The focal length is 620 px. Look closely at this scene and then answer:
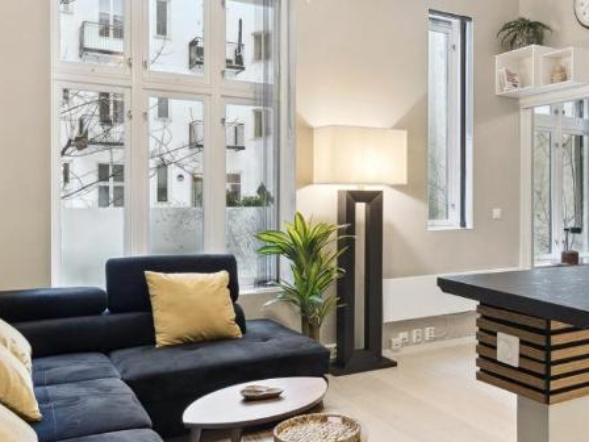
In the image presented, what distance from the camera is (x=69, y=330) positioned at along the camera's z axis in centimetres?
366

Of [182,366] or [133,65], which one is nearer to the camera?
[182,366]

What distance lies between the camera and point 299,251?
14.3 feet

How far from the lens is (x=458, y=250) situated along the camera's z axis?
520cm

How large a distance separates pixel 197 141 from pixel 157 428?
6.56 feet

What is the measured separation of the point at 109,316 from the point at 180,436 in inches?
32.9

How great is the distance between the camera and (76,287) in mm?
4042

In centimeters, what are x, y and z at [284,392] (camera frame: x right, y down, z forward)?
(-2, 73, 275)

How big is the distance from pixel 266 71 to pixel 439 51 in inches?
64.8

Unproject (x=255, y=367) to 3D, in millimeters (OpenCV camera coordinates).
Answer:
(-175, 766, 3422)

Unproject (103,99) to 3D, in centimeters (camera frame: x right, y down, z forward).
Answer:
(-118, -79, 430)

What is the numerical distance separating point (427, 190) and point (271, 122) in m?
1.43

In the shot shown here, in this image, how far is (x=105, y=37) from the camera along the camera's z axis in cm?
430

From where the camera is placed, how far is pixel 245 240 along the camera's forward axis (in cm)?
469

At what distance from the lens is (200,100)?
4.52 metres

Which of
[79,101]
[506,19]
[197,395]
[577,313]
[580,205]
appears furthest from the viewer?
[580,205]

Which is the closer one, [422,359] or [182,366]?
[182,366]

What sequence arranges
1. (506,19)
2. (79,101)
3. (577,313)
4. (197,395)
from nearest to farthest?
(577,313) → (197,395) → (79,101) → (506,19)

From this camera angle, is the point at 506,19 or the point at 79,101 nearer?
the point at 79,101

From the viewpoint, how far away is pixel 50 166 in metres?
4.08

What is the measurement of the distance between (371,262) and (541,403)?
113 inches

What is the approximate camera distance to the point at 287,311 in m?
4.70

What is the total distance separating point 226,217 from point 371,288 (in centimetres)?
115
